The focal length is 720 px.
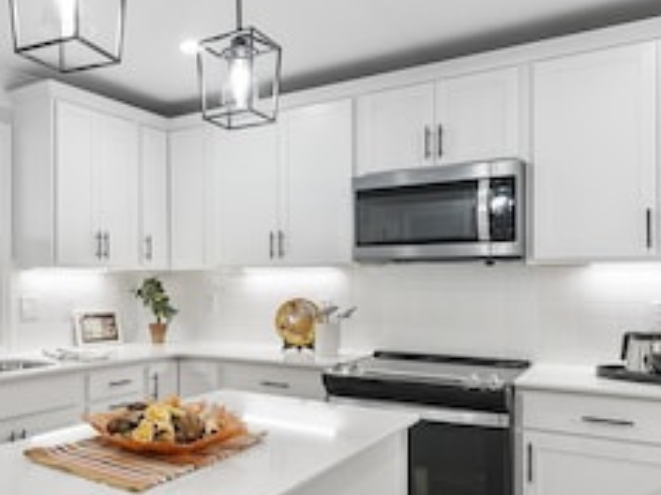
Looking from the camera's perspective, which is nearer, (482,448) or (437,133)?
(482,448)

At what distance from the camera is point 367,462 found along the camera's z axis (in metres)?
1.99

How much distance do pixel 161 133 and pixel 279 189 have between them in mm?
941

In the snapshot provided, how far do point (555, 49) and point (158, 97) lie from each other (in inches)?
87.3

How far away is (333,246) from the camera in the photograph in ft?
13.1

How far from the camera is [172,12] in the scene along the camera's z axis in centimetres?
312

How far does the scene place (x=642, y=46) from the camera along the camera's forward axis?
345 centimetres

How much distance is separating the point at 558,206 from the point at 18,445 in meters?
2.68

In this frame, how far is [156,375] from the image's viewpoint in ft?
13.0

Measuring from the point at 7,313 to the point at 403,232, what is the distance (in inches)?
83.6

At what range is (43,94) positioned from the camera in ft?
12.0

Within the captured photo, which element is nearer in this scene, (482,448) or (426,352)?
(482,448)

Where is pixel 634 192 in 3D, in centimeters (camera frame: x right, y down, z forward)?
(121, -21, 345)

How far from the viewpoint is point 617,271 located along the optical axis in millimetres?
3724

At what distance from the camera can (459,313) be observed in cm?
401

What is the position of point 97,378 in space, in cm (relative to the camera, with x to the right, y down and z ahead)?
(-120, 67, 349)

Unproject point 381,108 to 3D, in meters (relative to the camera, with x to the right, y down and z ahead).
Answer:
(0.21, -0.70, 3.92)

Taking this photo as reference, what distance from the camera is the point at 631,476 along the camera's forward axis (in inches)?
122

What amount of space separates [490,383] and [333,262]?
3.71 feet

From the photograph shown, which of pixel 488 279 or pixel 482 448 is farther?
pixel 488 279

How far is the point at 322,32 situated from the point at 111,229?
1.57m
